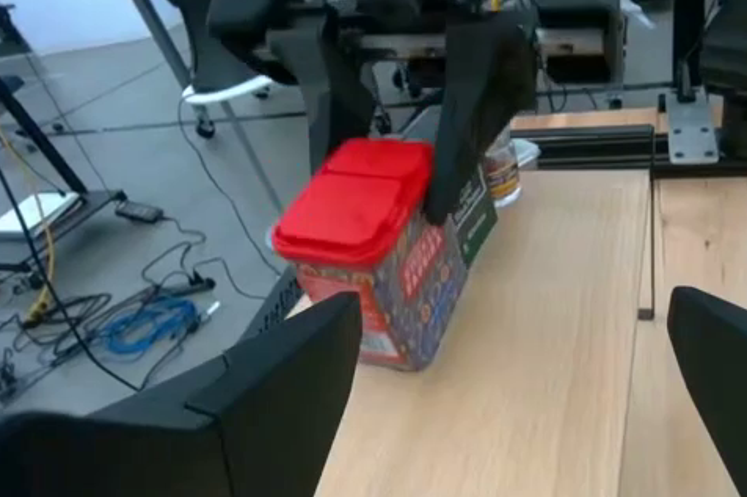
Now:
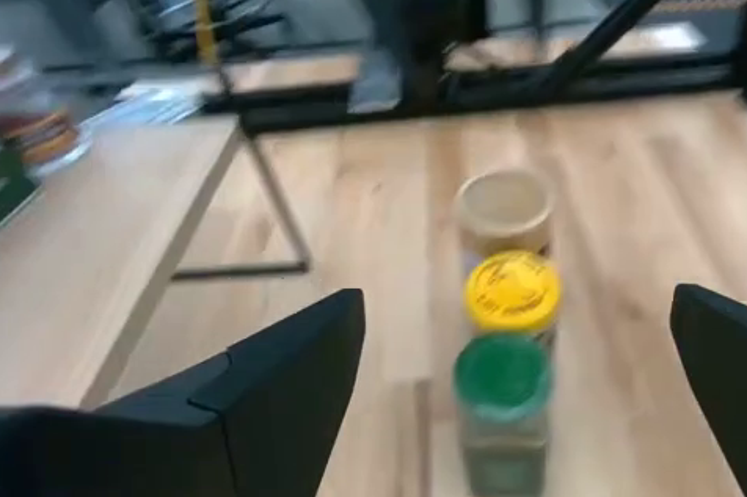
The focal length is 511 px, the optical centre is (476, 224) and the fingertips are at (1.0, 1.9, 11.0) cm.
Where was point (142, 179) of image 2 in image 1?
[584, 218]
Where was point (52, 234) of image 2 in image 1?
[526, 260]
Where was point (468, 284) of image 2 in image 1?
out of view
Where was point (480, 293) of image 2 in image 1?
out of view
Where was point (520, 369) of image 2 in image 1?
out of view
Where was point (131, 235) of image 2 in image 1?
[599, 272]
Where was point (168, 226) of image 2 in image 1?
[631, 264]
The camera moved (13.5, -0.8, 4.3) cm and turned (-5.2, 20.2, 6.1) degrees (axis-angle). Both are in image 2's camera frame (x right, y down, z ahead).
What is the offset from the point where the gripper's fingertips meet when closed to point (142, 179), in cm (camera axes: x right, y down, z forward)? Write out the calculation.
In image 1: (584, 218)
Lens distortion: small
Corrected for the turn = (584, 218) rotated by (5.2, -20.2, -6.1) degrees = (398, 170)
Parallax in x = 398 - 142 = 256 px
Pixels from centre = 398 - 476 = -78 px
Depth = (focal length * move right - pixels from centre * move ahead) / parallax = (511 * 13.5 - (-78) * 4.3) / 256 = (6898.5 - (-335.4)) / 256 = 7233.9 / 256 = 28.3 cm
Right of the camera: about -18.8 cm
Down from the camera: about -2.5 cm
Offset = (right, down, depth) - fingertips = (-18.8, -2.5, 28.3) - (1.0, 1.9, 11.0) = (-19.8, -4.4, 17.3) cm
Would closing now pinch that exact spot? no
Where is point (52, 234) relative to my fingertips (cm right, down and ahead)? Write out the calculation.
In image 1: (526, 260)
Lens distortion: small
Corrected for the turn = (526, 260) rotated by (5.2, -20.2, -6.1) degrees = (344, 218)
Parallax in x = 344 - 52 = 292 px
Pixels from centre = 344 - 476 = -132 px
Depth = (focal length * move right - pixels from centre * move ahead) / parallax = (511 * 13.5 - (-132) * 4.3) / 292 = (6898.5 - (-567.6)) / 292 = 7466.1 / 292 = 25.6 cm
Right of the camera: about -21.6 cm
Down from the camera: about 0.5 cm
Offset = (right, down, depth) - fingertips = (-21.6, 0.5, 25.6) - (1.0, 1.9, 11.0) = (-22.6, -1.4, 14.6) cm
Would closing now pinch that exact spot? no
